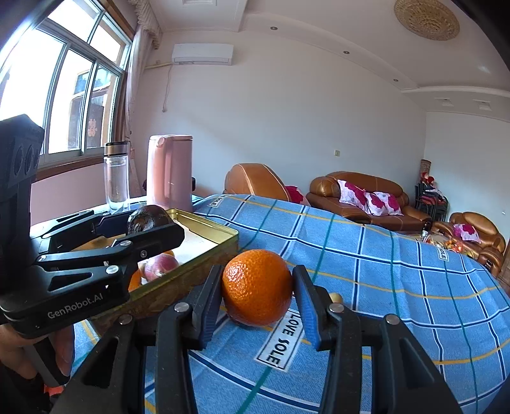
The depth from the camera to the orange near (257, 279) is nine centimetres.
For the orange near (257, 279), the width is four centimetres.
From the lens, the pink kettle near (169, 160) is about forty-two centimetres away.
